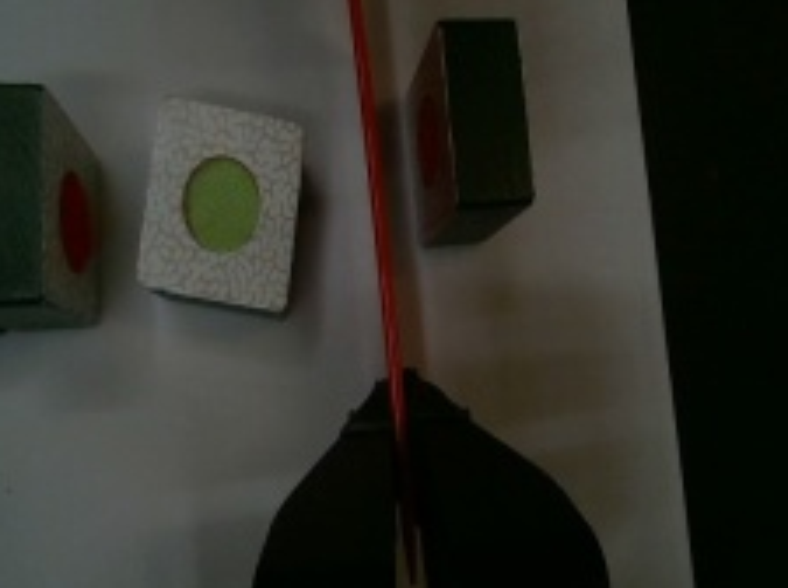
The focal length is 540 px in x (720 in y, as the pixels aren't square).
Q: vertically in the picture, does the board near (145, 551) go down or up to reach the sushi?
A: up
Q: Is the width of the sushi too great for fingers that open to 2.5 inches? (yes/no)
A: no
